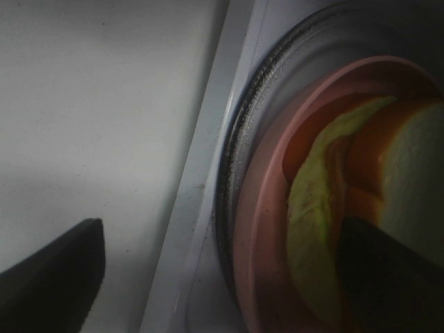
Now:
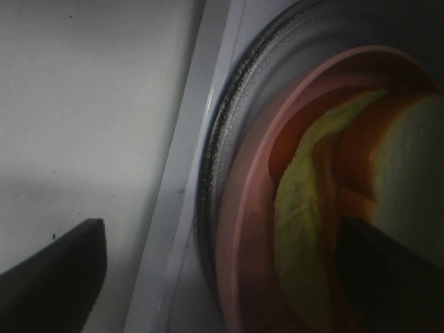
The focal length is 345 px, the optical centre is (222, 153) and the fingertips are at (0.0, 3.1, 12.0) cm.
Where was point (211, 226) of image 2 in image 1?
[228, 220]
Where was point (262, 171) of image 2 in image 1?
[277, 170]
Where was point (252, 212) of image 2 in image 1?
[266, 208]
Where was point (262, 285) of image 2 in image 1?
[274, 277]
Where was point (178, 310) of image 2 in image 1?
[195, 298]
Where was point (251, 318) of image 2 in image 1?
[263, 306]
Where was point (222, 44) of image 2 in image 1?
[242, 52]
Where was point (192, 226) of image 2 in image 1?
[210, 220]
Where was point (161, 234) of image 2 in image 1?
[181, 226]
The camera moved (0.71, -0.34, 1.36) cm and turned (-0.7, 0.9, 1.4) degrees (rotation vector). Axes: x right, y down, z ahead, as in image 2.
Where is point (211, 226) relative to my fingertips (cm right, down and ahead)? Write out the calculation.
Same point in image 1: (228, 220)
Lens distortion: small
With the camera's turn undone = (228, 220) rotated by (0.7, -0.9, -1.4) degrees = (224, 216)
Disparity in x = 224 − 211 = 13 px
Pixels from centre = 224 − 222 = 2 px
Depth = (focal length × move right − pixels from centre × move ahead) / disparity = (345 × 0.71 − 2 × 1.36) / 13 = (244.95 − 2.72) / 13 = 242.23 / 13 = 18.6 cm
Right of the camera = (x − centre x) × depth / focal length = (211 − 222) × 18.6 / 345 = -0.6 cm
Down from the camera = (y − centre y) × depth / focal length = (226 − 153) × 18.6 / 345 = 3.9 cm
Offset = (right, down, depth) − fingertips = (-0.6, 3.9, 18.6) − (0.0, 3.1, 12.0) = (-0.6, 0.8, 6.6) cm
Would closing now pinch that exact spot? no
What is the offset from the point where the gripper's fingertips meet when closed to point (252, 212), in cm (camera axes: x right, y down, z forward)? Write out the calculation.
Same point in image 1: (266, 208)
Lens distortion: small
With the camera's turn undone = (266, 208) rotated by (0.7, -0.9, -1.4) degrees = (262, 203)
Disparity in x = 262 − 252 = 10 px
Pixels from centre = 262 − 222 = 40 px
Depth = (focal length × move right − pixels from centre × move ahead) / disparity = (345 × 0.71 − 40 × 1.36) / 10 = (244.95 − 54.4) / 10 = 190.55 / 10 = 19.1 cm
Right of the camera = (x − centre x) × depth / focal length = (252 − 222) × 19.1 / 345 = 1.7 cm
Down from the camera = (y − centre y) × depth / focal length = (212 − 153) × 19.1 / 345 = 3.3 cm
Offset = (right, down, depth) − fingertips = (1.7, 3.3, 19.1) − (0.0, 3.1, 12.0) = (1.7, 0.2, 7.1) cm
Would closing now pinch that exact spot? no
